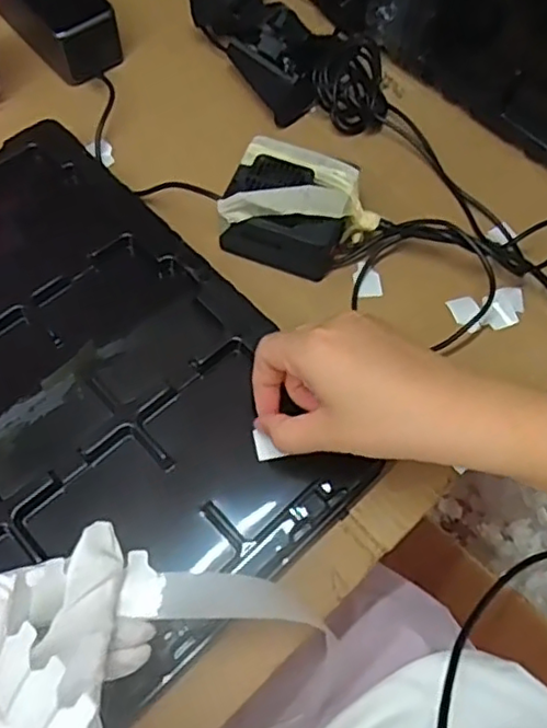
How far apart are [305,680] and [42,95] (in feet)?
1.553

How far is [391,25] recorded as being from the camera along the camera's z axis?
52.8 cm

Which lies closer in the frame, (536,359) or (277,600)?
(277,600)

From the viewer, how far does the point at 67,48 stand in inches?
19.58

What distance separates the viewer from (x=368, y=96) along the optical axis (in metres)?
0.524

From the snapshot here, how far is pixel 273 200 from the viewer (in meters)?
0.423

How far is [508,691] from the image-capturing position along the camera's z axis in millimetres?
429

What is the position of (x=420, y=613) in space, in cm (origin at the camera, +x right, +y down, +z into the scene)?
(10.4, 17.7, 48.9)

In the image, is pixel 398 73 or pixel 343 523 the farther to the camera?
pixel 398 73

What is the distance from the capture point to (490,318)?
1.477ft

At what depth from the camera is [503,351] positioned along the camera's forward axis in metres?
0.455

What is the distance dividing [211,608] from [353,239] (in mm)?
260

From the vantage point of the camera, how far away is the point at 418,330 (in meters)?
0.453

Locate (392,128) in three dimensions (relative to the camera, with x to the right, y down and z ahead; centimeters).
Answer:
(9.1, -18.0, 51.6)

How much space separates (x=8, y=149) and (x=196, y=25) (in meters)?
0.186

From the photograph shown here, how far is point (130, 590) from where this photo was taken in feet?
1.045

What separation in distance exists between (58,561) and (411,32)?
45.3cm

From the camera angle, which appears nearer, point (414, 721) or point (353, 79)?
point (414, 721)

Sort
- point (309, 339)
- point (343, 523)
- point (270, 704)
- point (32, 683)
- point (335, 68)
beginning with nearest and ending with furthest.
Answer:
point (32, 683)
point (309, 339)
point (343, 523)
point (270, 704)
point (335, 68)

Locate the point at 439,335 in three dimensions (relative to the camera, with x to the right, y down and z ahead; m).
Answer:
(0.109, -0.019, 0.451)

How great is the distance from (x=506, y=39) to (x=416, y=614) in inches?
18.12

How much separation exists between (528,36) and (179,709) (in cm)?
54.5

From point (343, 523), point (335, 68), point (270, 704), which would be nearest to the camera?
point (343, 523)
